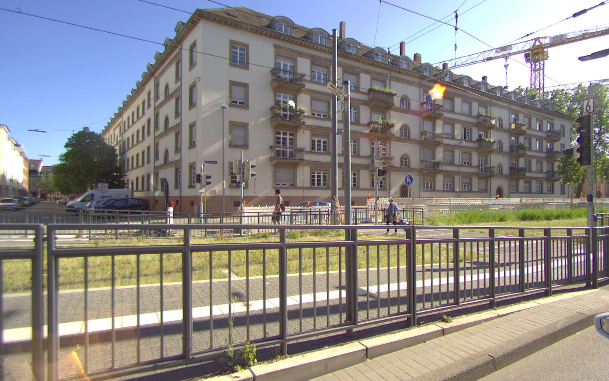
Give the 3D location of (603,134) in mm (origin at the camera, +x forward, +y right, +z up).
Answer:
(55607, 52843, 10028)

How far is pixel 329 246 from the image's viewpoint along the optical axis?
9.35 meters

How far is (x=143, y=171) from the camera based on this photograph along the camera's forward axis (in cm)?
3834

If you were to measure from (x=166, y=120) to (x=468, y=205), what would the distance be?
28.8 m

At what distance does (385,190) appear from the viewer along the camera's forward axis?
3357 cm

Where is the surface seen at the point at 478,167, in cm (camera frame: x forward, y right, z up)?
(4235, 2322, 326)

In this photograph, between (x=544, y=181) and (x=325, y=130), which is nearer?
(x=325, y=130)

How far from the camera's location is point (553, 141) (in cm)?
5269

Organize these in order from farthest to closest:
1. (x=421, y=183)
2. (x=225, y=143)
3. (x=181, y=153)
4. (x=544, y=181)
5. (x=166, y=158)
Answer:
(x=544, y=181) > (x=421, y=183) > (x=166, y=158) > (x=181, y=153) > (x=225, y=143)

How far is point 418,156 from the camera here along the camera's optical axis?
1419 inches

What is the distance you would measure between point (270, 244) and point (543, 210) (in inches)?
910

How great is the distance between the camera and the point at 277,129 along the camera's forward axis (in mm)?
27880

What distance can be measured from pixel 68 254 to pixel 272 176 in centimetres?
1925

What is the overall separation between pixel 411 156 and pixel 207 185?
75.3 feet

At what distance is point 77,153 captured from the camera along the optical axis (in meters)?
45.9

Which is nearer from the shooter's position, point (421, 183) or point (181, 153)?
point (181, 153)

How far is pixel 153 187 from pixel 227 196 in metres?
14.3

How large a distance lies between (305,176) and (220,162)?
781 centimetres

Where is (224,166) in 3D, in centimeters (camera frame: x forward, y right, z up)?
(2491, -660, 204)

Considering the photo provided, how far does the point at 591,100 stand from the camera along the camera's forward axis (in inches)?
344

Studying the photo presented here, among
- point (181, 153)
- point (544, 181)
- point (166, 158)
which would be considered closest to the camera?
point (181, 153)

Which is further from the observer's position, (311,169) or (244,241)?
(311,169)

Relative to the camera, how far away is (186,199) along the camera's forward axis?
26206 millimetres
